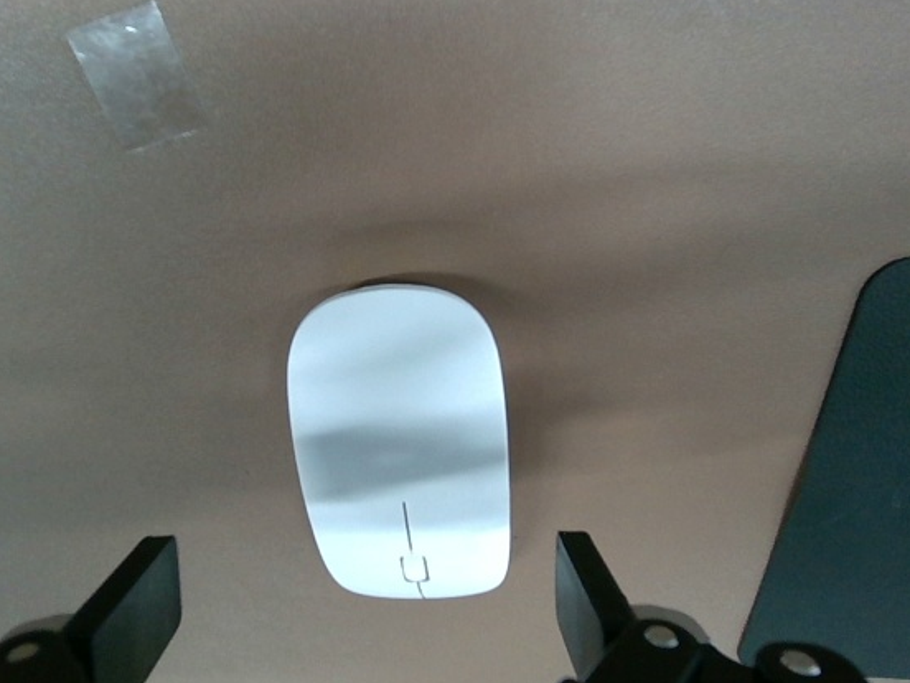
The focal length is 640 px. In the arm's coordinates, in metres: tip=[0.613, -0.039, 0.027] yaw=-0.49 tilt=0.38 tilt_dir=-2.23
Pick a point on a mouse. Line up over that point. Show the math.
Mouse: pixel (401, 462)
Going straight down, the gripper lands at: (378, 495)
Error right in the image ≈ 0.007 m
Error up in the image ≈ 0.012 m
Image right, in the arm's axes = (cos(yaw), sin(yaw)) = (cos(-0.49), sin(-0.49)) = (0.882, -0.471)
Image up, in the arm's axes = (-sin(yaw), cos(yaw)) = (0.471, 0.882)
Move = error right × image right + error up × image up = 0.007 × (0.882, -0.471) + 0.012 × (0.471, 0.882) = (0.012, 0.007) m
Goal = tip + move = (0.613, -0.039) + (0.012, 0.007) = (0.625, -0.032) m
Length of the move = √(0.012² + 0.007²) = 0.014 m
Lined up before the move (within 0.02 m)? 0.014 < 0.02, so yes
